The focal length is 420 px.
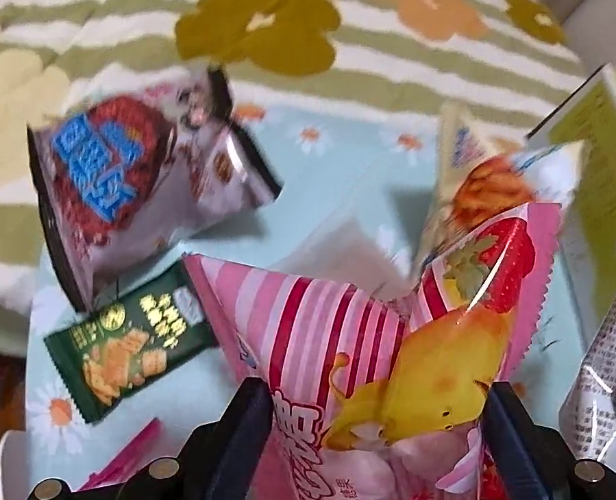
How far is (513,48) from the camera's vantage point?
0.810 m

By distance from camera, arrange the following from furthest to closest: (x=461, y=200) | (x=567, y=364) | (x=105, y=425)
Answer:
(x=567, y=364) → (x=461, y=200) → (x=105, y=425)

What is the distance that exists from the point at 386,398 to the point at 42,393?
0.625 ft

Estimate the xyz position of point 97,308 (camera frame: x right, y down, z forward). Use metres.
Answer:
(-0.118, 0.030, 0.213)

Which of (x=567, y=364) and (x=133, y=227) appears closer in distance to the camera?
(x=133, y=227)

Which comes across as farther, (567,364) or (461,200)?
(567,364)

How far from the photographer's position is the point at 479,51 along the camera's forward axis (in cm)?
76.5

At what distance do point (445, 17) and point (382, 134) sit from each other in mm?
647

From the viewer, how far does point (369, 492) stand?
10.3 centimetres

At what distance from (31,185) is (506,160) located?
1.531 feet

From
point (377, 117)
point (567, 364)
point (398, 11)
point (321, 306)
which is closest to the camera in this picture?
point (321, 306)

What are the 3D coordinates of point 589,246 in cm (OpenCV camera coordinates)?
(22.6, -0.7, 28.8)

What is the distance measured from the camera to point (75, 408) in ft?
0.619

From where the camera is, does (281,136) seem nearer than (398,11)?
Yes

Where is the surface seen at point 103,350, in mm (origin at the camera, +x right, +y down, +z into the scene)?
(-108, 49, 197)

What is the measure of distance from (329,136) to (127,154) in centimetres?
16.3

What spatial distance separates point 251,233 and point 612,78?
0.990 feet

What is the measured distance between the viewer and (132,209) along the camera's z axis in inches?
7.64

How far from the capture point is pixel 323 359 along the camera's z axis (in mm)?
104

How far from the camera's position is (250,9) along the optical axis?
2.041ft

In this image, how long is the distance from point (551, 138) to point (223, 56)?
44.8cm

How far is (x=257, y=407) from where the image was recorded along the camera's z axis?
0.101 meters

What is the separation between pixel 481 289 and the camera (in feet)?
0.303
